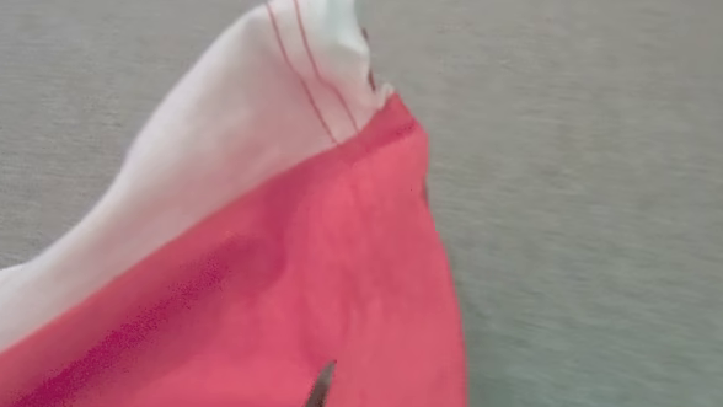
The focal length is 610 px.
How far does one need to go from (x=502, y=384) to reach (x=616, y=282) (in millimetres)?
41

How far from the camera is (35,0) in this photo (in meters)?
0.260

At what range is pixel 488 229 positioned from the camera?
0.164 meters

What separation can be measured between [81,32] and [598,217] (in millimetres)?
194

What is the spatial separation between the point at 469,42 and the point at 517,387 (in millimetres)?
125

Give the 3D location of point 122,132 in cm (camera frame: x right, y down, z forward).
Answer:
(-7.5, -2.2, 19.9)

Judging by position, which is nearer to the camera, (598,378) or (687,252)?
(598,378)

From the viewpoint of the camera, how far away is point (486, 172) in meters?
0.177

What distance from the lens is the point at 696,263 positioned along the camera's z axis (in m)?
0.153

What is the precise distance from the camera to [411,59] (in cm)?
21.2

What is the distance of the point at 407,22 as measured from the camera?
22.7 cm

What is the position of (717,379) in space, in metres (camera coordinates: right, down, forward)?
(0.082, 0.040, 0.133)

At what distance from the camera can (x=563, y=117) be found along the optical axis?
0.189 m

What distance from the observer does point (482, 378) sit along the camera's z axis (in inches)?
5.40

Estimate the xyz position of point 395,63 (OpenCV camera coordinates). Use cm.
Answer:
(1.1, -4.4, 21.1)

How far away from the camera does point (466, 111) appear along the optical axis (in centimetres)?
19.4

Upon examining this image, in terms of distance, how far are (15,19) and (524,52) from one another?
7.57 inches

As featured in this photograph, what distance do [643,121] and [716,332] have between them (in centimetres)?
7.1

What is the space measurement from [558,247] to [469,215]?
0.082ft
